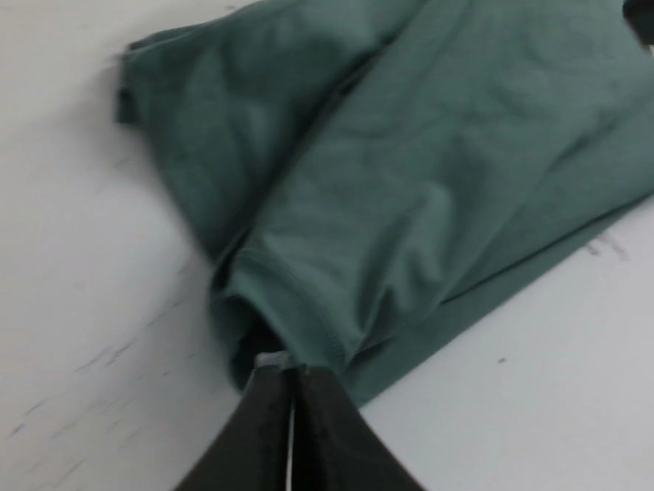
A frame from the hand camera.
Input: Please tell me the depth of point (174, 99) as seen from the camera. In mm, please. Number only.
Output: 383
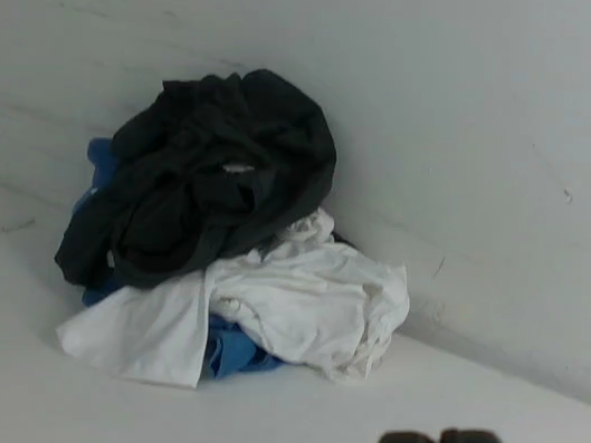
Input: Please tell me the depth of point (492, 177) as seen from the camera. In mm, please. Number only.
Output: 845
